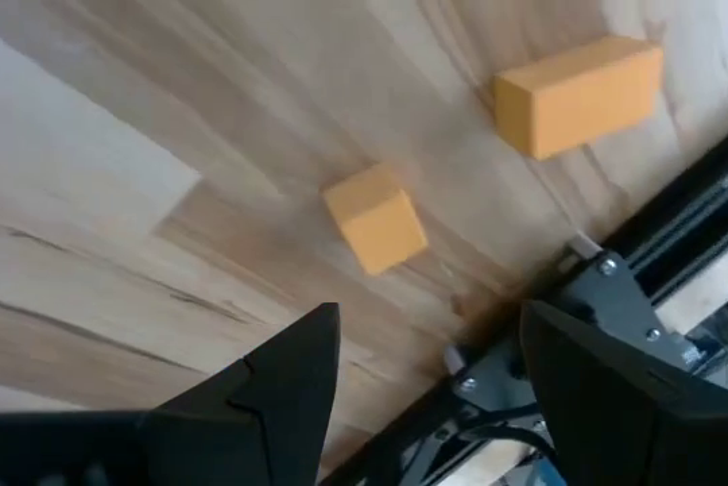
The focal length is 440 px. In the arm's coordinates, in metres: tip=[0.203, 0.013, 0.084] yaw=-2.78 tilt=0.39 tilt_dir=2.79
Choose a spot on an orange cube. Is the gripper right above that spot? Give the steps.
Orange cube: at (375, 219)
Spot straight below the gripper: (351, 159)
Error right in the picture: about 0.003 m
Error up in the picture: about -0.013 m
Picture right, in the arm's axes = (cos(yaw), sin(yaw)) = (cos(-2.78), sin(-2.78)) = (-0.935, -0.354)
Picture up, in the arm's axes = (-sin(yaw), cos(yaw)) = (0.354, -0.935)
Move = error right * picture right + error up * picture up = 0.003 * (-0.935, -0.354) + (-0.013) * (0.354, -0.935) = (-0.007, 0.011) m
Target = tip + move = (0.203, 0.013) + (-0.007, 0.011) = (0.196, 0.024) m
Length of the move = sqrt((-0.007)^2 + 0.011^2) = 0.013 m
Lined up (within 0.02 m)? 0.013 < 0.02, so yes
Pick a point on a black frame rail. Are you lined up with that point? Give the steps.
Black frame rail: at (704, 197)
Spot straight below the gripper: (351, 159)
Error right in the picture: about 0.208 m
Error up in the picture: about -0.047 m
Picture right, in the arm's axes = (cos(yaw), sin(yaw)) = (cos(-2.78), sin(-2.78)) = (-0.935, -0.354)
Picture up, in the arm's axes = (-sin(yaw), cos(yaw)) = (0.354, -0.935)
Move = error right * picture right + error up * picture up = 0.208 * (-0.935, -0.354) + (-0.047) * (0.354, -0.935) = (-0.211, -0.030) m
Target = tip + move = (0.203, 0.013) + (-0.211, -0.030) = (-0.008, -0.017) m
Length of the move = sqrt((-0.211)^2 + (-0.030)^2) = 0.213 m
Lined up (within 0.02 m)? 0.213 >= 0.02, so no
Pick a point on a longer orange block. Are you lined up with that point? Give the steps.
Longer orange block: at (579, 95)
Spot straight below the gripper: (351, 159)
Error right in the picture: about 0.088 m
Error up in the picture: about 0.028 m
Picture right, in the arm's axes = (cos(yaw), sin(yaw)) = (cos(-2.78), sin(-2.78)) = (-0.935, -0.354)
Picture up, in the arm's axes = (-sin(yaw), cos(yaw)) = (0.354, -0.935)
Move = error right * picture right + error up * picture up = 0.088 * (-0.935, -0.354) + 0.028 * (0.354, -0.935) = (-0.072, -0.057) m
Target = tip + move = (0.203, 0.013) + (-0.072, -0.057) = (0.131, -0.044) m
Length of the move = sqrt((-0.072)^2 + (-0.057)^2) = 0.092 m
Lined up (within 0.02 m)? 0.092 >= 0.02, so no
